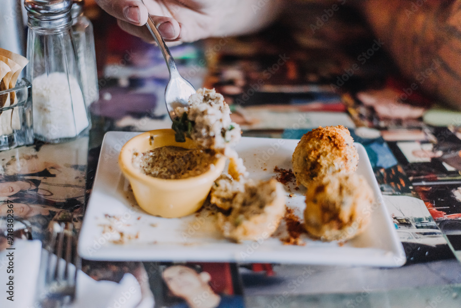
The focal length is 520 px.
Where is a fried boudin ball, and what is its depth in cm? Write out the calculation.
Position in the image: (337, 206)
Edge pixels: (308, 233), (366, 181)
Apparent size = √((366 − 308)² + (233 − 181)²) = 78 px
True size ≈ 4.9 cm
Depth = focal length × true size / apparent size = 520 × 4.9 / 78 = 32.7 cm
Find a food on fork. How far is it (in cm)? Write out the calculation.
Position in the image: (210, 127)
Edge pixels: (189, 98), (247, 174)
Apparent size = √((247 − 189)² + (174 − 98)²) = 96 px
True size ≈ 6.3 cm
Depth = focal length × true size / apparent size = 520 × 6.3 / 96 = 34.1 cm
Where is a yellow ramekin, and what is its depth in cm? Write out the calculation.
Position in the image: (165, 189)
Edge pixels: (123, 146), (201, 204)
Apparent size = √((201 − 123)² + (204 − 146)²) = 97 px
True size ≈ 6.4 cm
Depth = focal length × true size / apparent size = 520 × 6.4 / 97 = 34.3 cm
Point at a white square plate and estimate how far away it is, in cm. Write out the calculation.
Position in the image: (200, 231)
Edge pixels: (85, 215), (394, 228)
Apparent size = √((394 − 85)² + (228 − 215)²) = 309 px
True size ≈ 20.0 cm
Depth = focal length × true size / apparent size = 520 × 20.0 / 309 = 33.7 cm
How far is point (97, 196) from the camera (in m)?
0.35
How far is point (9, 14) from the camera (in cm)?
42.2
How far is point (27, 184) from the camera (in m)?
0.38
